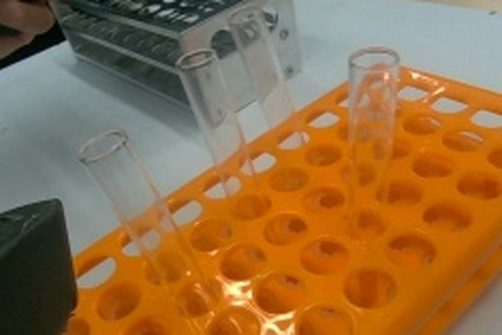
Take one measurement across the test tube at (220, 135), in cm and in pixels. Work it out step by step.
Actual size: about 1.4 cm
Edge pixels: (205, 141), (239, 129)
Size in pixels = sqrt((239 - 205)^2 + (141 - 129)^2) = 36 px
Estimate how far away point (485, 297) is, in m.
0.205
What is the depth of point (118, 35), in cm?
38.2
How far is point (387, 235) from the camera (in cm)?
17.7
